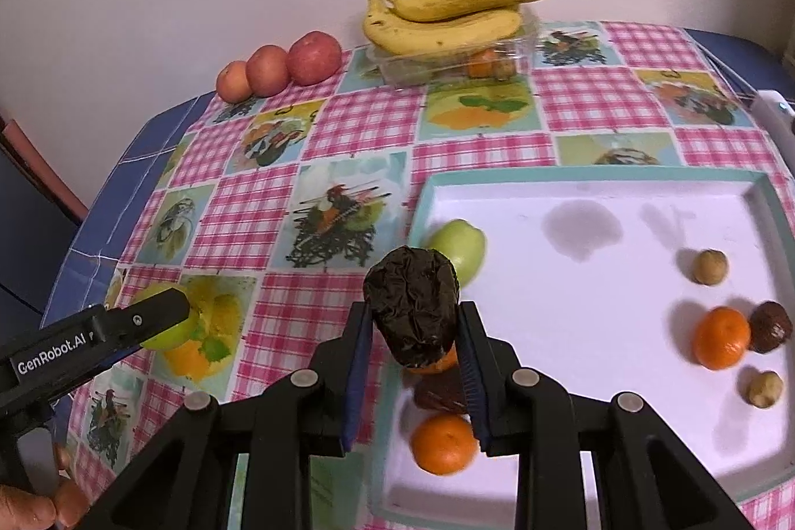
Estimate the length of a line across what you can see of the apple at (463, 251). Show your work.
Physical span ≈ 3.4 cm
Endpoints: (442, 226), (479, 269)
Apparent span = √((479 − 442)² + (269 − 226)²) = 57 px
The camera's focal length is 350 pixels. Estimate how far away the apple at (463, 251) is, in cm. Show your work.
Distance = focal length × physical span ÷ apparent span = 350 × 3.4 ÷ 57 = 20.9 cm
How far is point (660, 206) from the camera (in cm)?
21.6
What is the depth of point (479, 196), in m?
0.262
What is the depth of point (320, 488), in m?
0.171
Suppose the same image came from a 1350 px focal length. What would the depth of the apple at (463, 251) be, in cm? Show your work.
Distance = focal length × physical span ÷ apparent span = 1350 × 3.4 ÷ 57 = 80.5 cm
